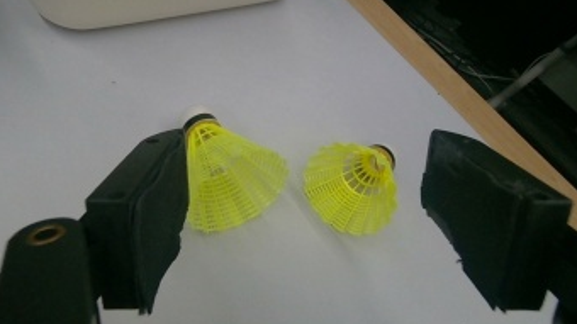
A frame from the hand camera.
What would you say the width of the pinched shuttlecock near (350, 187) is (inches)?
Around 2.4 in.
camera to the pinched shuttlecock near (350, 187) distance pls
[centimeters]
Around 26.3 cm.
